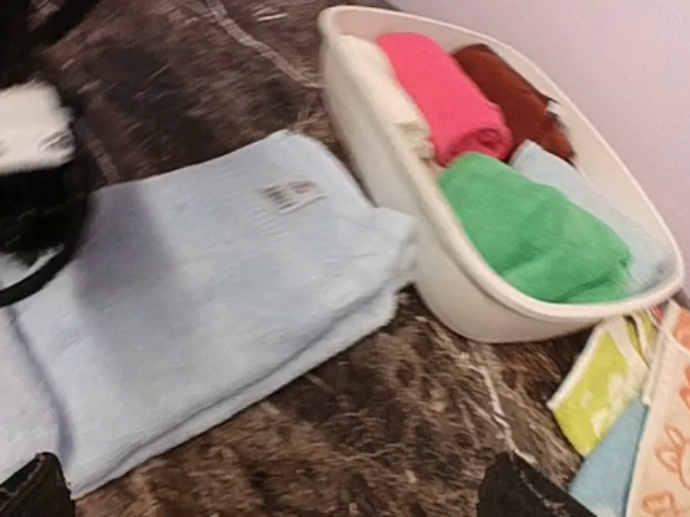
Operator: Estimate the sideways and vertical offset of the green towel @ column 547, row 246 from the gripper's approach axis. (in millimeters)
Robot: Right by 172 millimeters and down by 45 millimeters
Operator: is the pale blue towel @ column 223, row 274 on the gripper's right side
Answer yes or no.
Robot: No
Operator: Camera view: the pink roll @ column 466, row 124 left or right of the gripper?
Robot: Right
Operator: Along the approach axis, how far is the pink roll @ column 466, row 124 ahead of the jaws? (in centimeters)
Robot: Approx. 33.4 centimeters
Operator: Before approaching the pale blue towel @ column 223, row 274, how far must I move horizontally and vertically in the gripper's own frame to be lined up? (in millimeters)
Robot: Left by 30 millimeters and down by 59 millimeters
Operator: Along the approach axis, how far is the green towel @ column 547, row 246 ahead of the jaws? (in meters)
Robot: Approx. 0.194 meters
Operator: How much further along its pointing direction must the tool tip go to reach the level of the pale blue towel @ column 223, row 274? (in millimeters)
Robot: Approx. 188 millimeters
